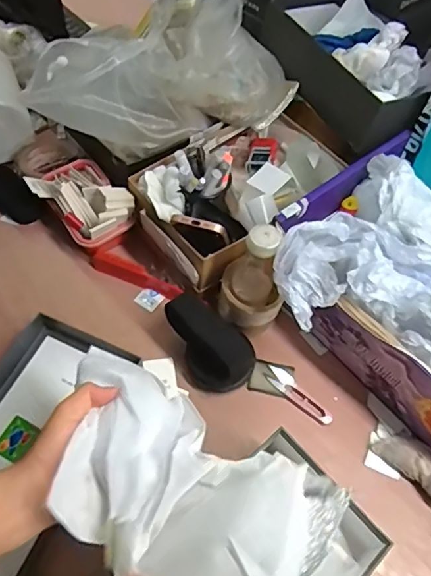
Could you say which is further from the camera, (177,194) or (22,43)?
(22,43)

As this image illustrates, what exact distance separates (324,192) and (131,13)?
73.3 centimetres

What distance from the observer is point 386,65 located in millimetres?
752

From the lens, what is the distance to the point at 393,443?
645mm

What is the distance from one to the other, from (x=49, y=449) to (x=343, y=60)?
0.668 meters

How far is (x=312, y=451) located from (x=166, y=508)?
0.993ft

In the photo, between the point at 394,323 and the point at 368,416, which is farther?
the point at 368,416

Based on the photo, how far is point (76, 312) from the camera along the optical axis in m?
0.740

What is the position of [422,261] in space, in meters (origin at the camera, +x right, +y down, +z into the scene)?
(0.246, -0.031, 0.600)

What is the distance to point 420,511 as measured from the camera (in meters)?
0.623

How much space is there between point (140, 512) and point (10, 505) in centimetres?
9.8

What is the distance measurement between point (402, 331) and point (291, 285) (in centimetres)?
14.0

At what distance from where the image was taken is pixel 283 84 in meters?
0.820

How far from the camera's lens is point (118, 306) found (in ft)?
2.418

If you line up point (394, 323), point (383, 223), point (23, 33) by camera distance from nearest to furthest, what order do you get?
point (394, 323), point (383, 223), point (23, 33)

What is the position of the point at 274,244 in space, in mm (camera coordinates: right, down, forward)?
(70, -52, 591)

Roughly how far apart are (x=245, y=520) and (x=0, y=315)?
20.17 inches

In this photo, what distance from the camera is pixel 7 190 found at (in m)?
0.811

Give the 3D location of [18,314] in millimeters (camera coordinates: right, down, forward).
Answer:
(-292, 39, 736)

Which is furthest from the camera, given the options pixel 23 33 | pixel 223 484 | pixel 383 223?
pixel 23 33

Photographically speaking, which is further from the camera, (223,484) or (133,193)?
(133,193)

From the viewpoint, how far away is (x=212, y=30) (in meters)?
0.699

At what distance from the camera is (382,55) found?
2.433ft
